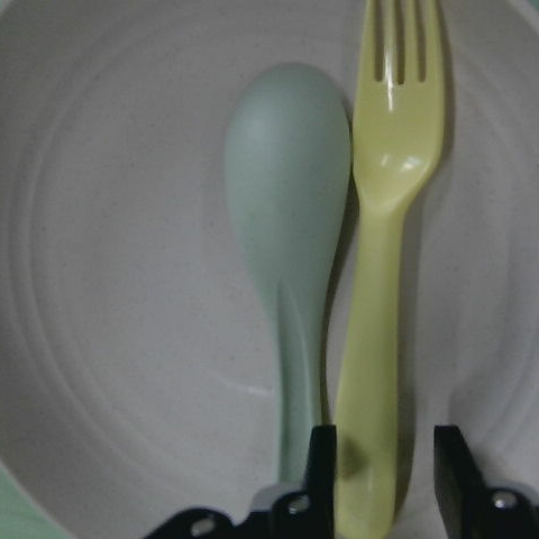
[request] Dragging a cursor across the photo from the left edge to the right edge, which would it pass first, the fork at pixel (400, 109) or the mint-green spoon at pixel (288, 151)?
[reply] the mint-green spoon
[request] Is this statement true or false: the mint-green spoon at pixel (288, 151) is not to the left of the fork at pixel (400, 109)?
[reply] false
